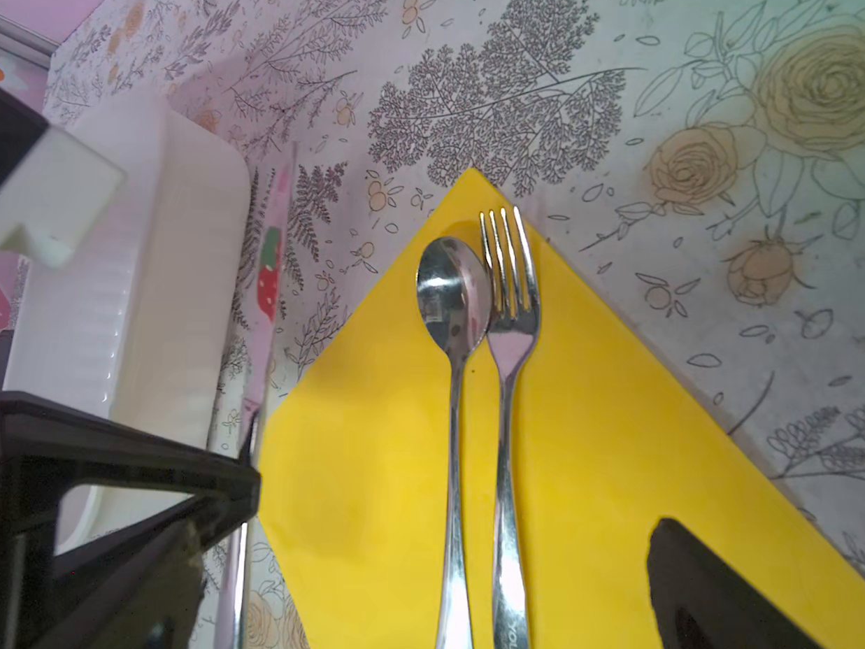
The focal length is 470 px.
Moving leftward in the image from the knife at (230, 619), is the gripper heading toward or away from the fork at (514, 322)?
away from
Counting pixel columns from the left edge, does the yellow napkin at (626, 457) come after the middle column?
yes
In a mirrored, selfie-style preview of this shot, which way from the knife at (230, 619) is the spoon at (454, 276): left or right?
left
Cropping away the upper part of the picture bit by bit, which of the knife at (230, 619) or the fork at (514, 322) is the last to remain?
the knife
